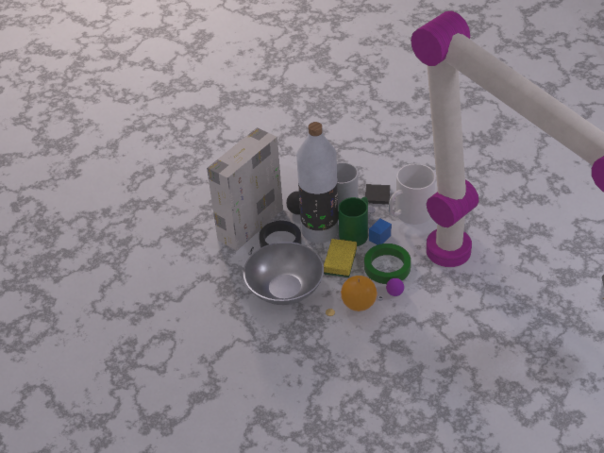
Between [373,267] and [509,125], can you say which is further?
[509,125]

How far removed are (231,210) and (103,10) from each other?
1173 millimetres

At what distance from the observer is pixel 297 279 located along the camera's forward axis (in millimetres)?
2189

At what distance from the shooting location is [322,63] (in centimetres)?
279.0

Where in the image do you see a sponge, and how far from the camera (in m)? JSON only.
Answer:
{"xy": [340, 258], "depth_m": 2.200}

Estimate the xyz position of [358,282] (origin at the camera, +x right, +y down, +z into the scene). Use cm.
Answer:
(12.0, 12.0, 208.3)

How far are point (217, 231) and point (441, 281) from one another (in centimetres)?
52.8

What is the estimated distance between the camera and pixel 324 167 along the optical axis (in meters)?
2.117

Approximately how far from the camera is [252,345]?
6.774 ft

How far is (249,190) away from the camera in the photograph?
7.227 feet

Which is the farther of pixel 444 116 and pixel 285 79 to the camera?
pixel 285 79

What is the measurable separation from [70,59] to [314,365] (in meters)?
1.344

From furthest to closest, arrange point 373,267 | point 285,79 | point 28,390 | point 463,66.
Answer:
point 285,79 → point 373,267 → point 28,390 → point 463,66

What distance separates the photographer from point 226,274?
87.28 inches

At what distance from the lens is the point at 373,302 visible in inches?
82.40

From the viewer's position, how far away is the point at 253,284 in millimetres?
2159

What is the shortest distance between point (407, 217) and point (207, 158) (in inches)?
22.02

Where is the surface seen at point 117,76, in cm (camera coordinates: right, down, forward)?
(-52.7, -42.7, 278.9)

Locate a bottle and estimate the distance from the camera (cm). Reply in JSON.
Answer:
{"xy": [317, 186], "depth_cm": 215.1}
